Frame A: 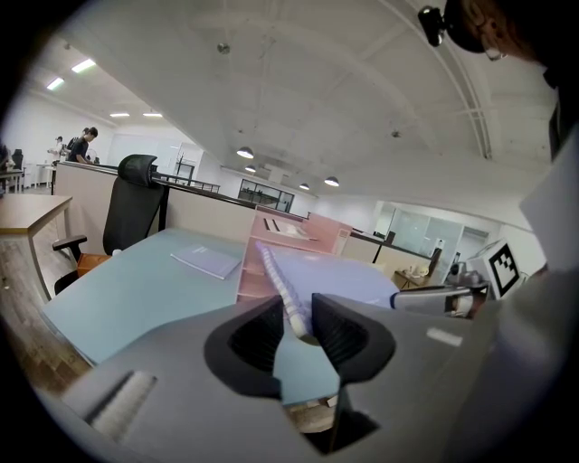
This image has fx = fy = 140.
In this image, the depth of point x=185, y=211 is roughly 0.70m.
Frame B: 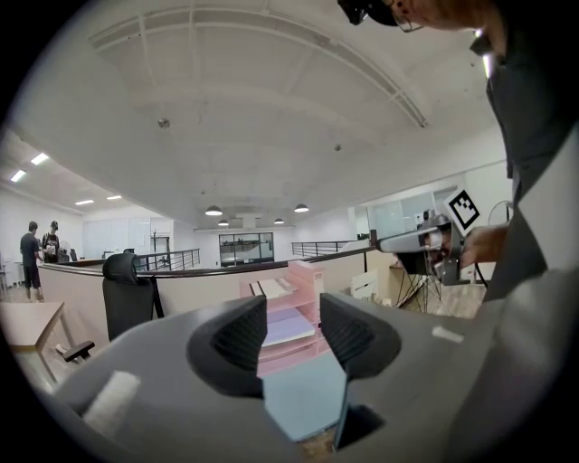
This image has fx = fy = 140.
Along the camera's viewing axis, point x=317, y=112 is 2.14m out.
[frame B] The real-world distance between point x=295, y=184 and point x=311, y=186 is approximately 0.69m.
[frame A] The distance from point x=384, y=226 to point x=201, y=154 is 7.32m.
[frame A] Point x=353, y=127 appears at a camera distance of 2.70m.
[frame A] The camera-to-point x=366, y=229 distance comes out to 4.41m.
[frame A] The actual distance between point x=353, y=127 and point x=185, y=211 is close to 3.77m.
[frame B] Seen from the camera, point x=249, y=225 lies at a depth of 6.48m.
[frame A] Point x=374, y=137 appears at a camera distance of 2.76m.
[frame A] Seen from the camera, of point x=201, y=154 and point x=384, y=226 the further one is point x=384, y=226.
